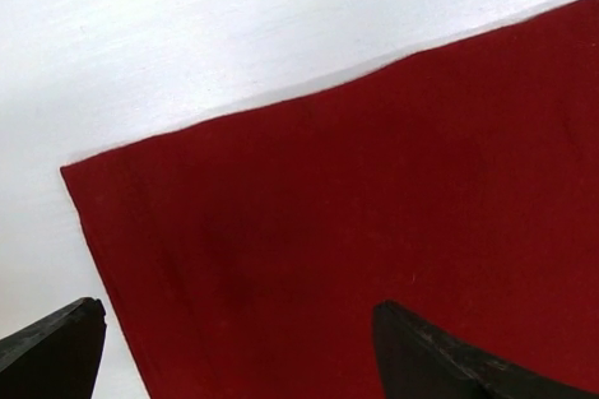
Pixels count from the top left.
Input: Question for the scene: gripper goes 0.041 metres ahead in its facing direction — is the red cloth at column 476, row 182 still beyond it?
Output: Yes
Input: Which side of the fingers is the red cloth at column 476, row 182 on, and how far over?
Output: 8.6 centimetres right
